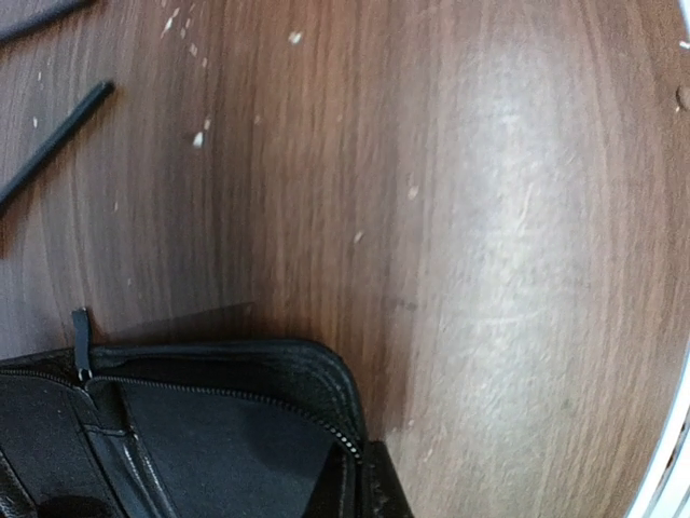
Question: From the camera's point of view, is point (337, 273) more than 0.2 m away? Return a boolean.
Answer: false

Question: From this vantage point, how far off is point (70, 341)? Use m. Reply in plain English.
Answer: The z-distance from the camera to point (70, 341) is 0.117 m.

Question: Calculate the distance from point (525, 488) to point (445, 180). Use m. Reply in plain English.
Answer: A straight line from point (525, 488) to point (445, 180) would be 0.120 m long.

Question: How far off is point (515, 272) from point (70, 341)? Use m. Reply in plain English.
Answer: The distance from point (70, 341) to point (515, 272) is 0.170 m.

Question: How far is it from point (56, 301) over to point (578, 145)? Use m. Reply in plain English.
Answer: distance from point (56, 301) to point (578, 145) is roughly 0.202 m

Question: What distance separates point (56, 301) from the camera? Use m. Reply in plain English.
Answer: Looking through the camera, point (56, 301) is about 0.115 m away.

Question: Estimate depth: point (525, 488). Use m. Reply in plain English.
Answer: The image puts point (525, 488) at a depth of 0.114 m.

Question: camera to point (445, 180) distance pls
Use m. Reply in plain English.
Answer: The image puts point (445, 180) at a depth of 0.100 m.

